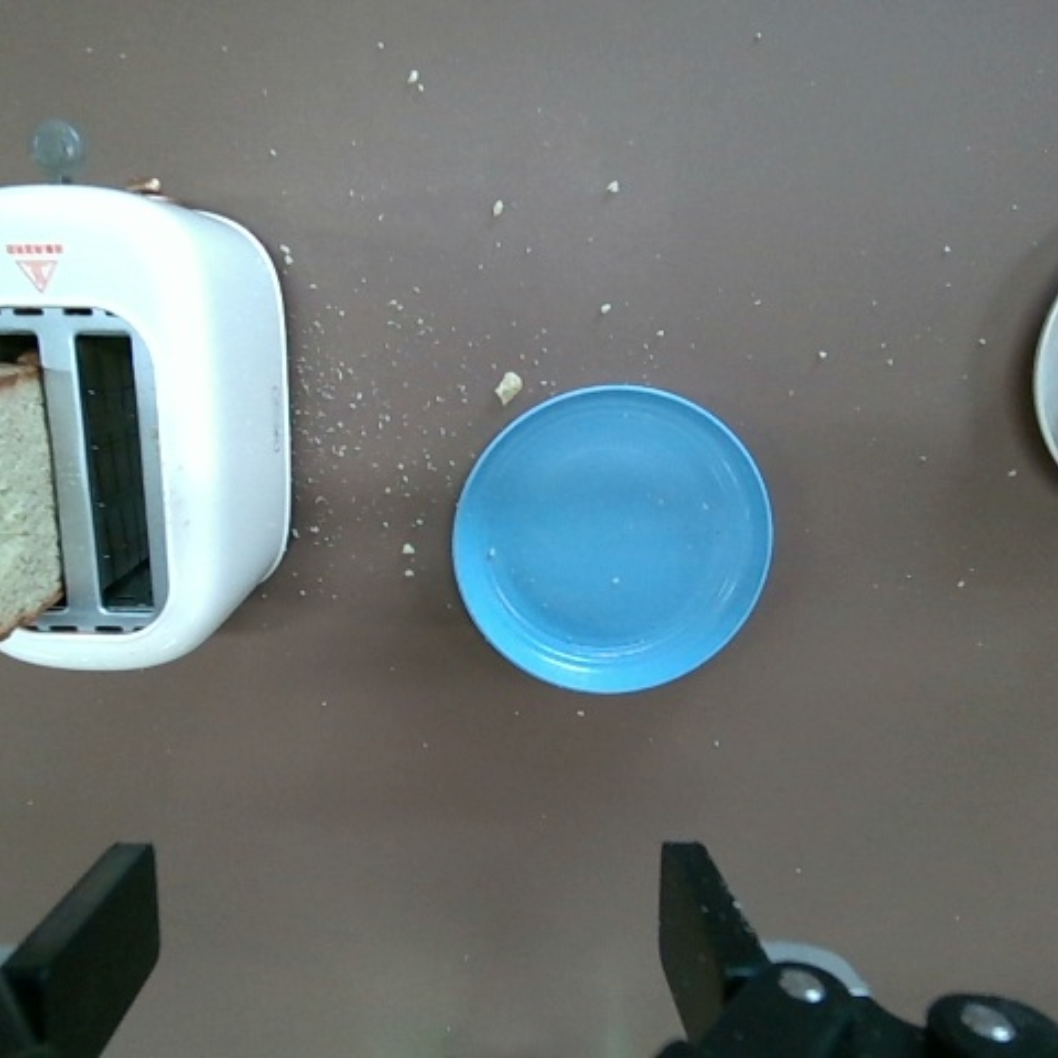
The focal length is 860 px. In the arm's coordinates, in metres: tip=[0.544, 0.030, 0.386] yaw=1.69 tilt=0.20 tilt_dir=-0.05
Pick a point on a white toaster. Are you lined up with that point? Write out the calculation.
White toaster: at (146, 298)
Spot straight below the gripper: (468, 464)
Offset right in the image ≈ -0.130 m
Offset up in the image ≈ 0.105 m
Image right, in the arm's axes = (cos(yaw), sin(yaw)) = (cos(1.69), sin(1.69)) = (-0.119, 0.993)
Image up, in the arm's axes = (-sin(yaw), cos(yaw)) = (-0.993, -0.119)
Move = offset right · image right + offset up · image up = -0.130 · (-0.119, 0.993) + 0.105 · (-0.993, -0.119) = (-0.089, -0.142) m
Target = tip + move = (0.544, 0.030) + (-0.089, -0.142) = (0.455, -0.112) m
Length of the move = √((-0.089)² + (-0.142)²) = 0.168 m
Lined up (within 0.02 m)? 0.168 ≥ 0.02, so no
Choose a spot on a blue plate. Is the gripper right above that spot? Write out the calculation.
Blue plate: at (613, 530)
Spot straight below the gripper: (468, 464)
Offset right in the image ≈ 0.092 m
Offset up in the image ≈ -0.042 m
Image right, in the arm's axes = (cos(yaw), sin(yaw)) = (cos(1.69), sin(1.69)) = (-0.119, 0.993)
Image up, in the arm's axes = (-sin(yaw), cos(yaw)) = (-0.993, -0.119)
Move = offset right · image right + offset up · image up = 0.092 · (-0.119, 0.993) + (-0.042) · (-0.993, -0.119) = (0.031, 0.096) m
Target = tip + move = (0.544, 0.030) + (0.031, 0.096) = (0.575, 0.126) m
Length of the move = √(0.031² + 0.096²) = 0.101 m
Lined up (within 0.02 m)? 0.101 ≥ 0.02, so no
